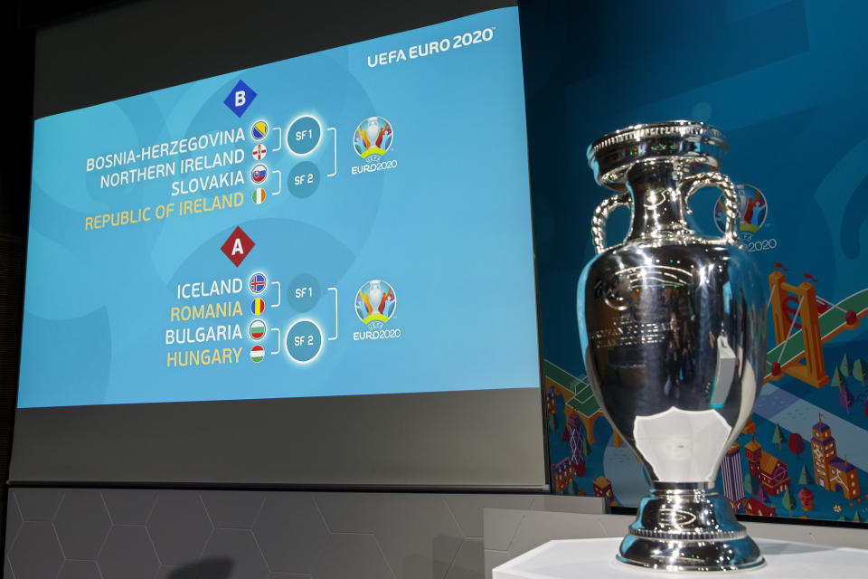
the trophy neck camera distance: 1180 mm
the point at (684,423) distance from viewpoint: 1077 mm
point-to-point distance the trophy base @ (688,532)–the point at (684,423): 137 mm
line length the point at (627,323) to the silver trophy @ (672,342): 61 mm
